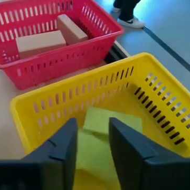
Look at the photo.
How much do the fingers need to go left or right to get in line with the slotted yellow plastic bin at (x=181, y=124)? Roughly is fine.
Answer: Right by 9 cm
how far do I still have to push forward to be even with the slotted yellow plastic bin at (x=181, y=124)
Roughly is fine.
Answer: 5 cm
